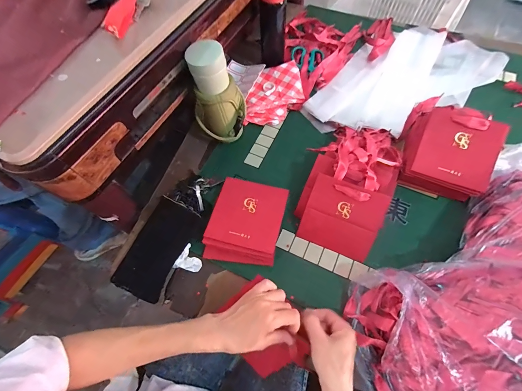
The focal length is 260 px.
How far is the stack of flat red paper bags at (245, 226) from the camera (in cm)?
52.6
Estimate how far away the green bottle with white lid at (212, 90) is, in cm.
54.4
